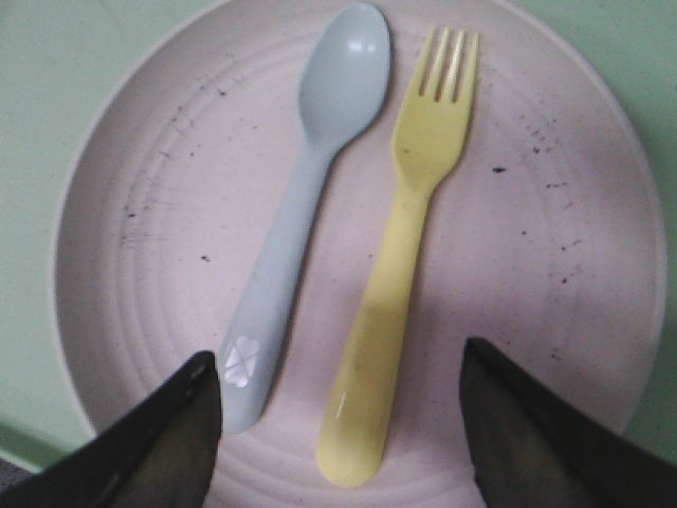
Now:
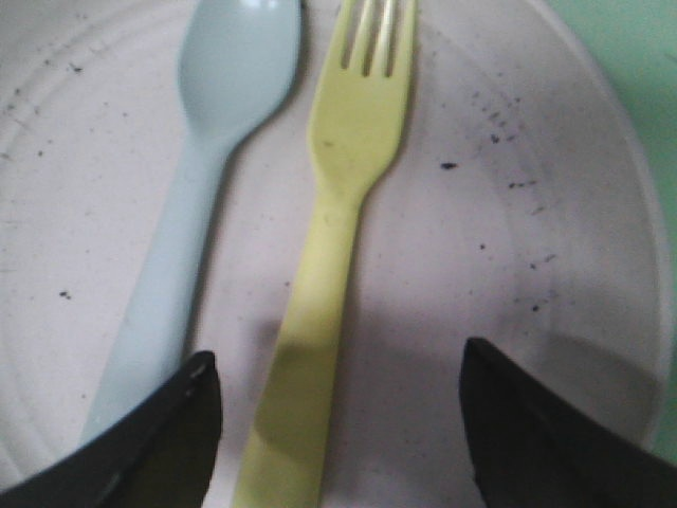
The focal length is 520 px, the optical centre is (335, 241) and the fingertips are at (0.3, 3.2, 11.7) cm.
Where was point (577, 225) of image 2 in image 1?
[597, 216]
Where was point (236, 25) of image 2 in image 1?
[342, 62]
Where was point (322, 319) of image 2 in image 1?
[396, 281]
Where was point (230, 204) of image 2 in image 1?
[330, 195]
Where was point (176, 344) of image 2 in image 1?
[288, 297]
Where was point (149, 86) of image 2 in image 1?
[273, 106]
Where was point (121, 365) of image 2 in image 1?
[246, 310]
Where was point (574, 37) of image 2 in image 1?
[597, 75]
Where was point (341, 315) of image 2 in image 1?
[411, 281]
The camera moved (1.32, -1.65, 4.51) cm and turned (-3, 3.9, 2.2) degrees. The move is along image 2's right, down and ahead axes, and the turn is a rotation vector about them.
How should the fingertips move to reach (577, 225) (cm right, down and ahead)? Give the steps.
Same point in image 1: (597, 216)
Lens distortion: small
Corrected for the turn = (597, 216) rotated by (3, -3.9, -2.2) degrees = (553, 181)
Parallax in y = 181 - 225 = -44 px
Pixels from centre = 181 - 241 = -60 px
Depth = (focal length * move down - pixels from centre * move ahead) / parallax = (520 * (-1.65) - (-60) * 4.51) / (-44) = (-858 - (-270.6)) / (-44) = -587.4 / (-44) = 13.3 cm
Right of the camera = (x - centre x) * depth / focal length = (577 - 335) * 13.3 / 520 = 6.2 cm
Down from the camera = (y - centre y) * depth / focal length = (225 - 241) * 13.3 / 520 = -0.4 cm
From the fingertips = (right, down, depth) - fingertips = (6.2, -0.4, 13.3) - (0.3, 3.2, 11.7) = (5.9, -3.6, 1.6) cm
Between the fingers? no
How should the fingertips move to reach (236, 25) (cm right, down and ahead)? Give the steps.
Same point in image 1: (342, 62)
Lens distortion: small
Corrected for the turn = (342, 62) rotated by (3, -3.9, -2.2) degrees = (299, 31)
Parallax in x = 299 - 236 = 63 px
Pixels from centre = 299 - 335 = -36 px
Depth = (focal length * move right - pixels from centre * move ahead) / parallax = (520 * 1.32 - (-36) * 4.51) / 63 = (686.4 - (-162.36)) / 63 = 848.76 / 63 = 13.5 cm
Right of the camera = (x - centre x) * depth / focal length = (236 - 335) * 13.5 / 520 = -2.6 cm
Down from the camera = (y - centre y) * depth / focal length = (25 - 241) * 13.5 / 520 = -5.6 cm
From the fingertips = (right, down, depth) - fingertips = (-2.6, -5.6, 13.5) - (0.3, 3.2, 11.7) = (-2.9, -8.8, 1.8) cm
Between the fingers? no
